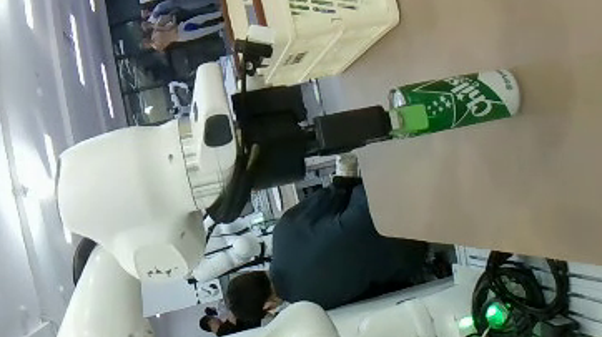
width of the green can in scene:
5.3 centimetres
